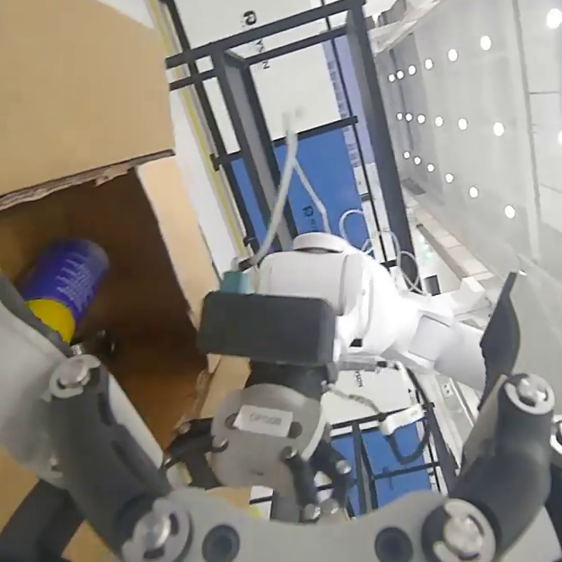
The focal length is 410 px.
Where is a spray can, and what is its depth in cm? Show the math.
Position in the image: (68, 272)
Edge pixels: (32, 268), (92, 299)
Span in the image = sqrt((92 - 32)^2 + (299 - 268)^2) = 68 px
True span: about 6.1 cm
Distance = focal length * true span / span in the image = 410 * 6.1 / 68 = 36.8 cm
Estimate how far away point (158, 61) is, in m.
0.429
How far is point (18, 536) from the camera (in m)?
0.077
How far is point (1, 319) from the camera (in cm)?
8.0
